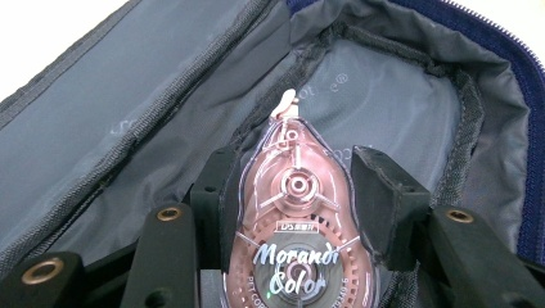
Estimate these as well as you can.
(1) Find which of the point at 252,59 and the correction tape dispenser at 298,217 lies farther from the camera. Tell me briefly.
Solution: The more distant is the point at 252,59.
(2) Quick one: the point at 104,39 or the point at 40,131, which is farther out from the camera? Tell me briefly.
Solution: The point at 104,39 is further away.
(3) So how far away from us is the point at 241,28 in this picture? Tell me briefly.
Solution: Somewhere near 12.4 centimetres.
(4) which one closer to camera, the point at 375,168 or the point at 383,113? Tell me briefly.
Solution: The point at 375,168 is nearer the lens.
